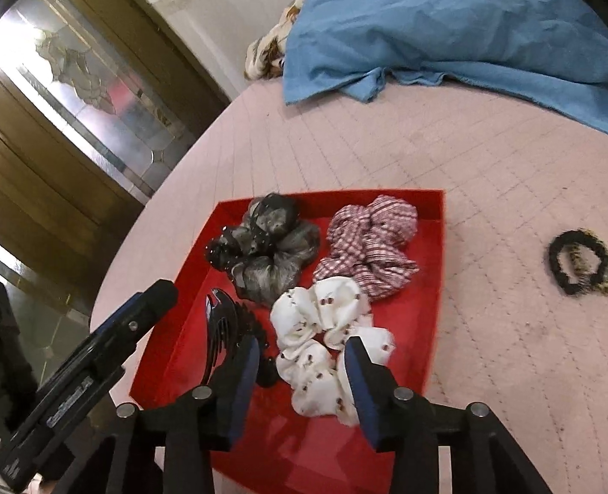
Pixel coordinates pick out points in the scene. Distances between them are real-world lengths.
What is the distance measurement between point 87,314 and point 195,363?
2.700 ft

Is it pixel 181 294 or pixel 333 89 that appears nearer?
pixel 181 294

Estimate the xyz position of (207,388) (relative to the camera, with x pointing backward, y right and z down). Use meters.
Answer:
(-0.072, -0.031, 0.045)

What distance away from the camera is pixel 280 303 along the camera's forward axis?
158 mm

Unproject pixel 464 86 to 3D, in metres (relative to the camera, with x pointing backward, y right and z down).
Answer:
(-0.306, 0.255, -0.266)

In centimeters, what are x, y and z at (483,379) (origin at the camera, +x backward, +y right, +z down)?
(-12.3, 11.6, 8.1)

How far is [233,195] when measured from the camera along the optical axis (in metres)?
0.361

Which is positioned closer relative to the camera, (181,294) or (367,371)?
(367,371)

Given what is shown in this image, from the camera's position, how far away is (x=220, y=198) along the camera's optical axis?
37.2 cm

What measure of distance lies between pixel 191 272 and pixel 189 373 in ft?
0.342

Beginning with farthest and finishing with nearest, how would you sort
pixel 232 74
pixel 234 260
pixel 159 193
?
pixel 232 74 → pixel 159 193 → pixel 234 260

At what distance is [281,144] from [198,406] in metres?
0.385

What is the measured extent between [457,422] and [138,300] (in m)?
0.160

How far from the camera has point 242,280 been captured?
0.668 feet

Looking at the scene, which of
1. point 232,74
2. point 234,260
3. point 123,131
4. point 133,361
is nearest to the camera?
point 234,260

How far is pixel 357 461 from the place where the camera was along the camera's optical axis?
0.122m

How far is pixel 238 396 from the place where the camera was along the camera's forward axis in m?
0.072

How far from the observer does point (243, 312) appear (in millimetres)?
199

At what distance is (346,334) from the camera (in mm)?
152

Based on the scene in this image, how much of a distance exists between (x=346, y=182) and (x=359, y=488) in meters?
0.276

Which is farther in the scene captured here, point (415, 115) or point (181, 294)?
point (415, 115)

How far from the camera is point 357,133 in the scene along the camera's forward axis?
0.324 meters

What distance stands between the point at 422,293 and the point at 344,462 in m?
0.129
